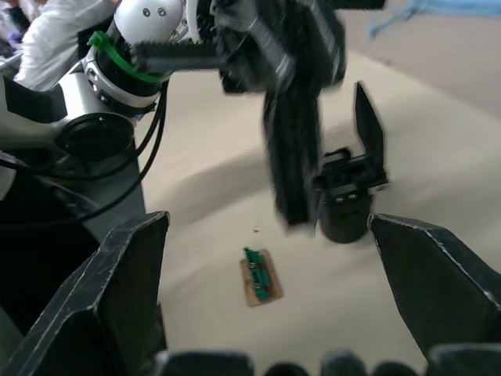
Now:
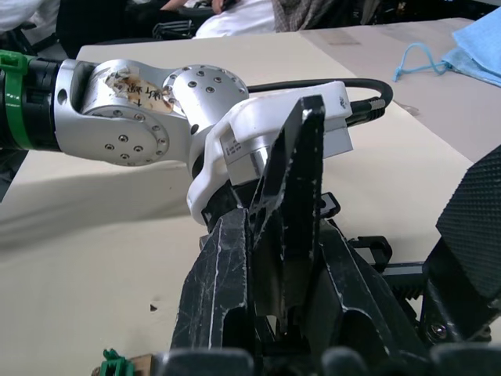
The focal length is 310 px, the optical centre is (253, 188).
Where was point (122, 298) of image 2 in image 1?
[238, 231]
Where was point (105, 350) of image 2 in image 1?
[243, 247]
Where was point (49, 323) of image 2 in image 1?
[207, 251]
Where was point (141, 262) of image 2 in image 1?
[240, 212]
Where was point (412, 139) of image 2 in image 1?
[389, 85]
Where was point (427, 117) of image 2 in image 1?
[399, 62]
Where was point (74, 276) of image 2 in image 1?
[208, 229]
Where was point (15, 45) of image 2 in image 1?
hidden
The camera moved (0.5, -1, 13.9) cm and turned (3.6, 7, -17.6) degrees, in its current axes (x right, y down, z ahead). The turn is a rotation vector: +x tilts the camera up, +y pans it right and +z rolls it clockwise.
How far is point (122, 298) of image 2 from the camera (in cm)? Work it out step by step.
Match in image 1: (238, 231)
Lens distortion: small
Without the rotation = (238, 231) rotated by (-3.6, -7, 17.6) degrees = (184, 239)
Shift in x = 184 - 122 = 62 px
Pixels from centre = 184 - 253 = -69 px
Depth = (focal length * move right - pixels from centre * move ahead) / shift = (310 * 0.5 - (-69) * 13.9) / 62 = (155 - (-959.1)) / 62 = 1114.1 / 62 = 18.0 cm
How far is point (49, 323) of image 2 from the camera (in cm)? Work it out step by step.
Match in image 1: (207, 251)
Lens distortion: small
Without the rotation = (207, 251) rotated by (-3.6, -7, 17.6) degrees = (146, 250)
Shift in x = 146 - 49 = 97 px
Pixels from centre = 146 - 253 = -107 px
Depth = (focal length * move right - pixels from centre * move ahead) / shift = (310 * 0.5 - (-107) * 13.9) / 97 = (155 - (-1487.3)) / 97 = 1642.3 / 97 = 16.9 cm
